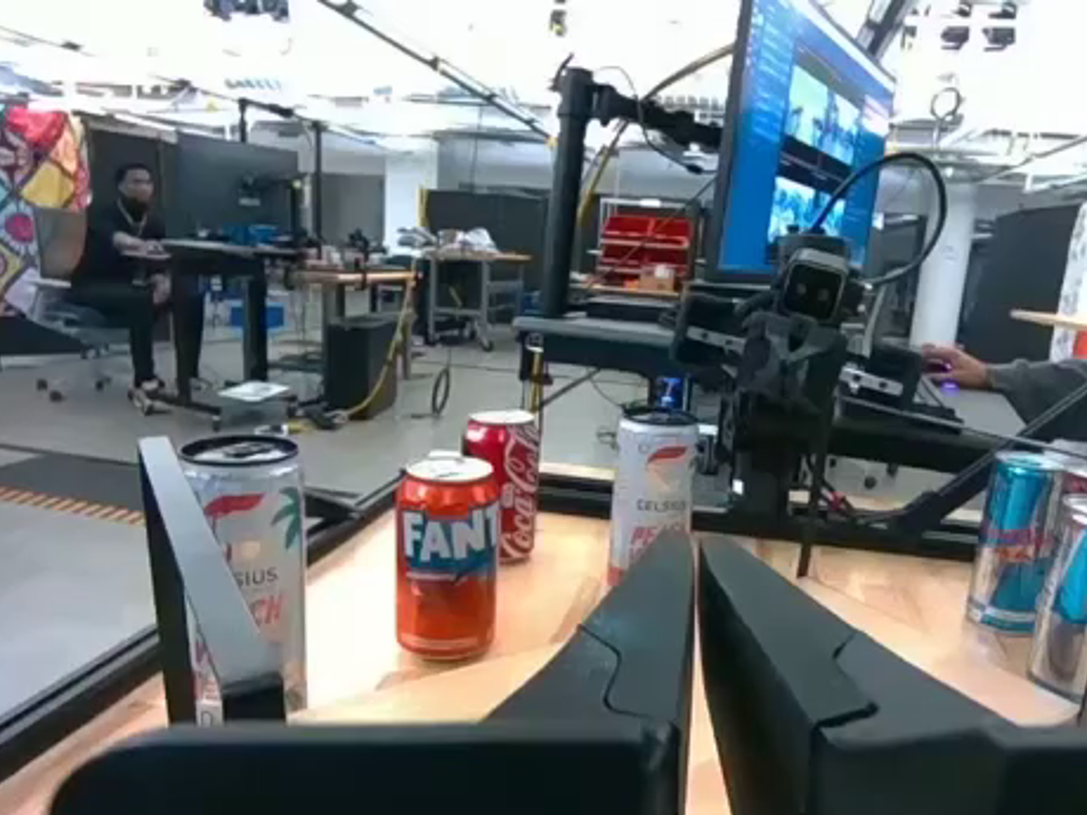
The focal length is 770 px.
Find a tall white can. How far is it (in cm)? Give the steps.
Pixel: (658, 433)
Edges: (612, 493), (690, 499)
Size in pixels = sqrt((690 - 612)^2 + (499 - 493)^2) = 78 px
True size: about 5.4 cm
Distance = focal length * true size / size in pixels = 770 * 5.4 / 78 = 53.3 cm
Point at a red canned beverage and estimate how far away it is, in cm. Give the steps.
Pixel: (502, 438)
Edges: (502, 412), (502, 561)
Size in pixels = 561 - 412 = 149 px
True size: about 12.4 cm
Distance = focal length * true size / size in pixels = 770 * 12.4 / 149 = 64.1 cm
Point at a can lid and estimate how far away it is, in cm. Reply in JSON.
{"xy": [232, 450], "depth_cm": 37.4}
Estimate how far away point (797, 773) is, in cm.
6.4
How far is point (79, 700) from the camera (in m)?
0.400
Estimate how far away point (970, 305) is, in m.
4.056
